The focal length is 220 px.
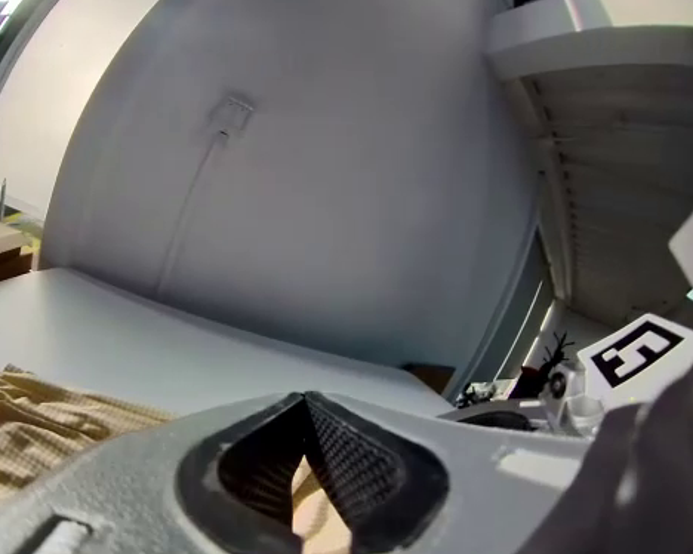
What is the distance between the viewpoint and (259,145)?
510mm

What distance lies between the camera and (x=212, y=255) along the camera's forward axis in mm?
512

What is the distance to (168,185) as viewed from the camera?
415 millimetres

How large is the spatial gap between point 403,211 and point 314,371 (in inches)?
24.55

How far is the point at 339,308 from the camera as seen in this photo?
769 millimetres

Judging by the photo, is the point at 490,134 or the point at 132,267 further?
the point at 490,134

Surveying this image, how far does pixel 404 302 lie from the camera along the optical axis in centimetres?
94.7

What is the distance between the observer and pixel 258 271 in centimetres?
58.8

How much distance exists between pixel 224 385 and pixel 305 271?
41.4cm

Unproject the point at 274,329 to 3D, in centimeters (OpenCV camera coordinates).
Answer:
(-22.0, 16.5, 65.4)

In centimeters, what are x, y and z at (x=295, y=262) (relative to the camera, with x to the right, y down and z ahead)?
(-14.9, -4.2, 64.1)

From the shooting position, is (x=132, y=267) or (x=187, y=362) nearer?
(x=187, y=362)

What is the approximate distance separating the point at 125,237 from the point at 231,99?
0.447 meters

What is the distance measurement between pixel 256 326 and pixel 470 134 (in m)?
1.218

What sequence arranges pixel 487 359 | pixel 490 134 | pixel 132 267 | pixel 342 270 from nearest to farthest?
pixel 132 267, pixel 342 270, pixel 490 134, pixel 487 359

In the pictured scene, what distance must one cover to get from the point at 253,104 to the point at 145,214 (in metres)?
0.398

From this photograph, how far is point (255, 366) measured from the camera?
0.414 metres

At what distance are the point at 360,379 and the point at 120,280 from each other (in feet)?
2.301

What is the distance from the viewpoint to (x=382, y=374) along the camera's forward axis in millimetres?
702

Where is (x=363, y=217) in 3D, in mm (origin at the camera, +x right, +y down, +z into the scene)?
(58, -196, 727)

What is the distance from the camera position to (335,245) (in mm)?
699

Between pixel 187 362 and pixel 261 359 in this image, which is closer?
pixel 187 362

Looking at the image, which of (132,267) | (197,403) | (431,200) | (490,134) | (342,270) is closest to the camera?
(197,403)
